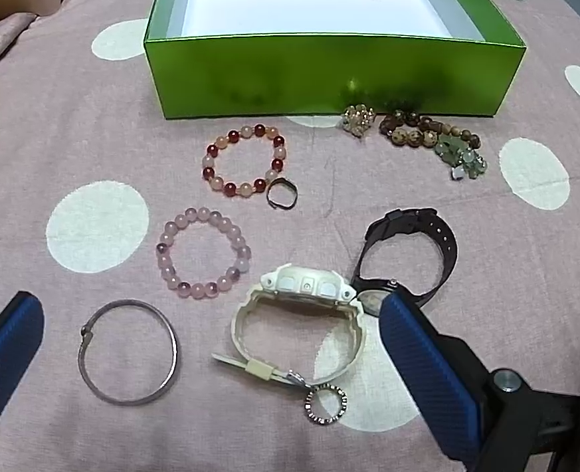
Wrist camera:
Prompt: Could you tell me how far apart the surface at (378, 308) and the surface at (342, 140) really are? Report lengths in mm. Digits only.
Response: 124

Prompt: Please tell me the depth of the surface at (384, 100) as seen from the camera. Report lengths in mm. Digits only.
Response: 287

Prompt: Estimate the depth separation of the surface at (267, 12) relative to the surface at (191, 420). Report lengths in mm. Digits only.
Response: 162

Prompt: Tell which is farther away: the surface at (378, 308) or the surface at (150, 84).
Response: surface at (150, 84)

